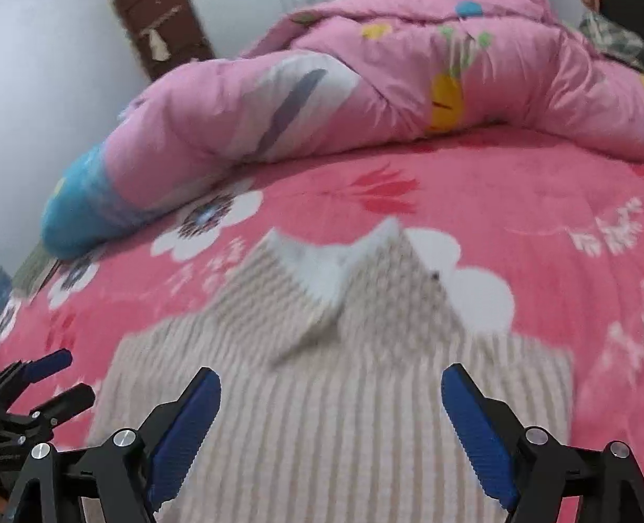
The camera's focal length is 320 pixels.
How far back from the lens is the spot at (499, 340)? Approximately 197 mm.
Please identify which of the spot at (573, 265) and the spot at (240, 479) is nearest the camera. The spot at (240, 479).
Which has more distance from the camera: the spot at (225, 115) or the spot at (553, 301)? The spot at (225, 115).
Find the distance between the spot at (287, 135) and the camera. Approximately 551 mm.
Between the spot at (240, 479) and the spot at (499, 340), what's the distance? Approximately 200 mm.
Estimate the distance between the camera and the spot at (319, 480). Approximately 157 mm.
